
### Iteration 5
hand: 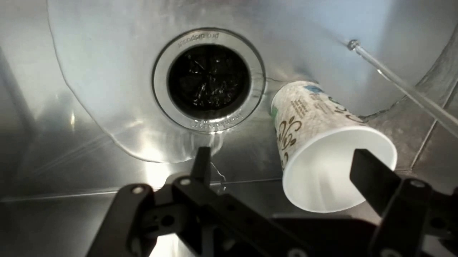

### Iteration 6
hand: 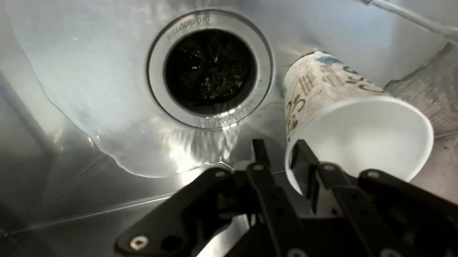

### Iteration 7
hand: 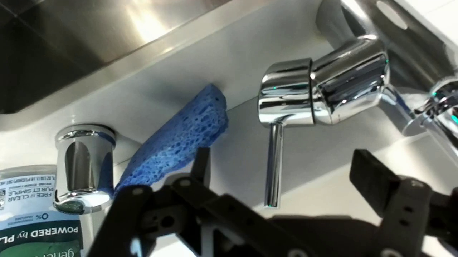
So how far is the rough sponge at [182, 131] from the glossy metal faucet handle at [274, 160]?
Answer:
It comes to 66mm.
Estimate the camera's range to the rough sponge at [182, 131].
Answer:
The rough sponge at [182, 131] sits about 182mm away.
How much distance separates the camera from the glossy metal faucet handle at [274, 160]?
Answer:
The glossy metal faucet handle at [274, 160] sits about 176mm away.
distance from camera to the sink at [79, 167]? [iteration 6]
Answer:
About 285mm from the camera.
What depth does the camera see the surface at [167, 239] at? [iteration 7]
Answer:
I'd estimate 234mm.
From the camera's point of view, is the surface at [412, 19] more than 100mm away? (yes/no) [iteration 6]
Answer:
Yes
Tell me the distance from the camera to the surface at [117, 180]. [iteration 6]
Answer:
The depth is 302mm.
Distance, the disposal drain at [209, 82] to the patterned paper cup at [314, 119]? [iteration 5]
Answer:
It's about 132mm.
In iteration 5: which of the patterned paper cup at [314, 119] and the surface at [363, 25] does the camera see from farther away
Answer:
Looks like the surface at [363, 25].
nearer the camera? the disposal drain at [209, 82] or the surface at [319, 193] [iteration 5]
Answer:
Closer: the surface at [319, 193]
